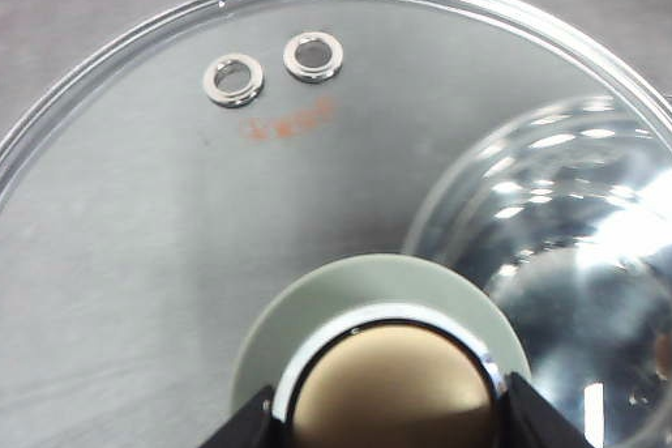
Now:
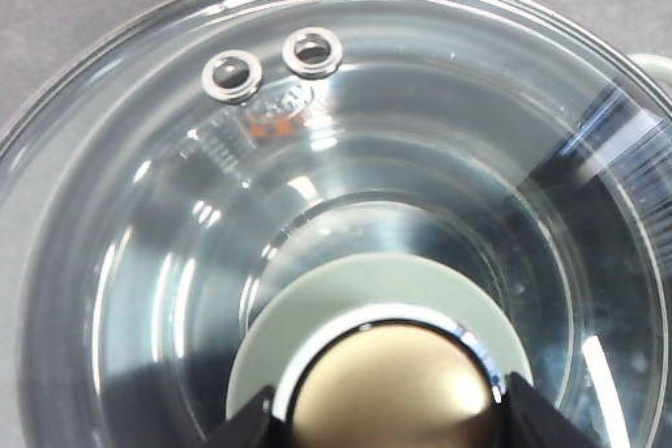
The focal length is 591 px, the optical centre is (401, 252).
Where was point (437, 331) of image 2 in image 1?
moved
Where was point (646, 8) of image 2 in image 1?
out of view
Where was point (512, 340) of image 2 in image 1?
moved
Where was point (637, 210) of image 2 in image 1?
out of view
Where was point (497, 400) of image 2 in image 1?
moved
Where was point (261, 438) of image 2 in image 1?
on the gripper
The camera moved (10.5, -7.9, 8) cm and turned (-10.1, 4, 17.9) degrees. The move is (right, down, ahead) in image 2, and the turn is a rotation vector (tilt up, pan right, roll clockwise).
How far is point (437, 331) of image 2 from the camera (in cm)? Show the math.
Same point in image 1: it moved, so can't triangulate
Depth by eye ≈ 11.3 cm
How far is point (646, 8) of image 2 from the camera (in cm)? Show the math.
Same point in image 1: out of view, so can't triangulate
Depth by eye ≈ 36.5 cm
